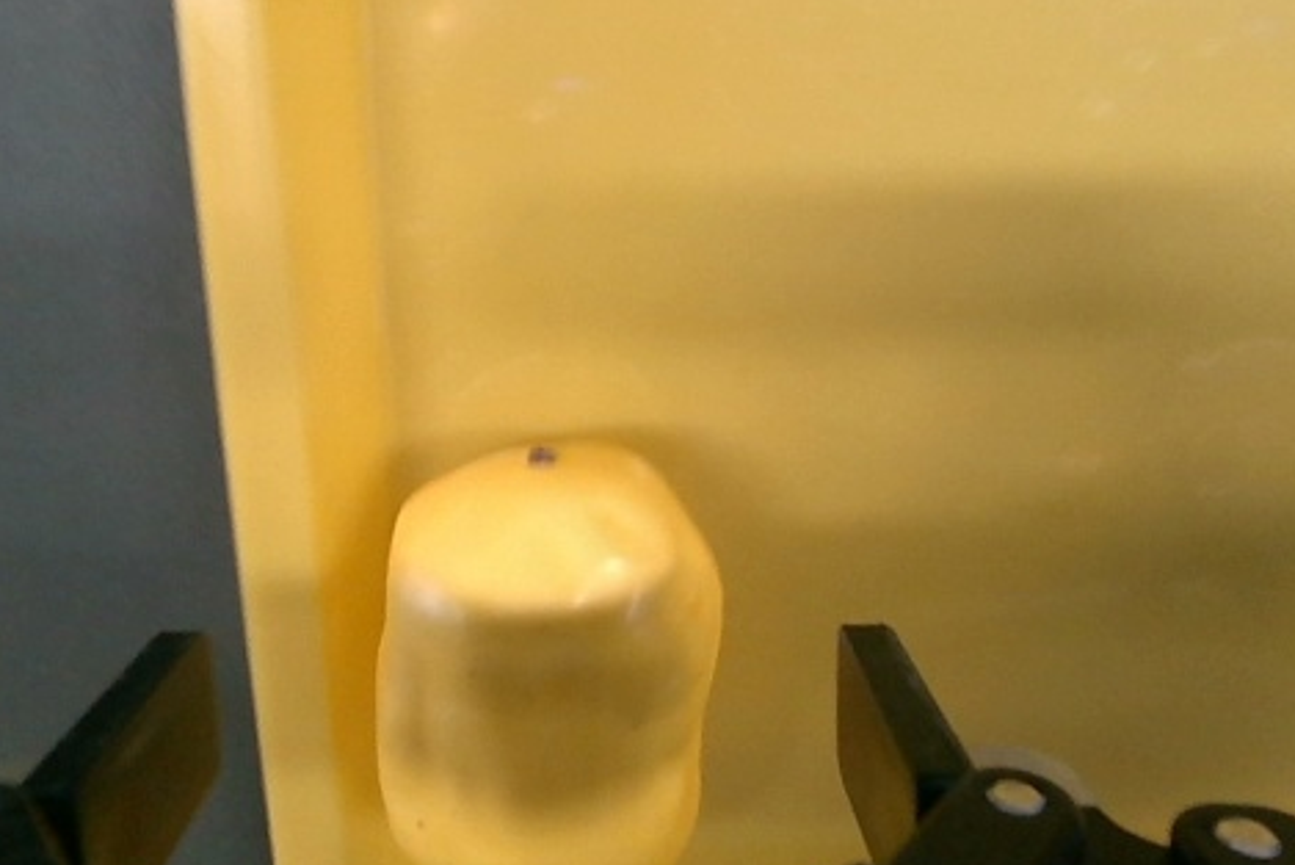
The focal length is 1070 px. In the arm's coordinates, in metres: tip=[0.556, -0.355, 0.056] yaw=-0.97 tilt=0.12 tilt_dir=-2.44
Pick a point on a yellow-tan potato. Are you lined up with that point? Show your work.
Yellow-tan potato: at (548, 686)
Going straight down, the gripper lands at: (533, 653)
Error right in the picture ≈ 0.002 m
Error up in the picture ≈ -0.006 m
Picture right, in the arm's axes = (cos(yaw), sin(yaw)) = (cos(-0.97), sin(-0.97)) = (0.565, -0.825)
Picture up, in the arm's axes = (-sin(yaw), cos(yaw)) = (0.825, 0.565)
Move = error right · picture right + error up · picture up = 0.002 · (0.565, -0.825) + (-0.006) · (0.825, 0.565) = (-0.004, -0.005) m
Goal = tip + move = (0.556, -0.355) + (-0.004, -0.005) = (0.552, -0.360) m
Distance to move = √((-0.004)² + (-0.005)²) = 0.006 m
Lined up (within 0.02 m)? 0.006 < 0.02, so yes
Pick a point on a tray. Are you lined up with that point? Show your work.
Tray: at (948, 172)
Going straight down, the gripper lands at: (533, 653)
Error right in the picture ≈ 0.081 m
Error up in the picture ≈ 0.073 m
Picture right, in the arm's axes = (cos(yaw), sin(yaw)) = (cos(-0.97), sin(-0.97)) = (0.565, -0.825)
Picture up, in the arm's axes = (-sin(yaw), cos(yaw)) = (0.825, 0.565)
Move = error right · picture right + error up · picture up = 0.081 · (0.565, -0.825) + 0.073 · (0.825, 0.565) = (0.106, -0.026) m
Goal = tip + move = (0.556, -0.355) + (0.106, -0.026) = (0.662, -0.381) m
Distance to move = √(0.106² + (-0.026)²) = 0.109 m
Lined up (within 0.02 m)? 0.109 ≥ 0.02, so no
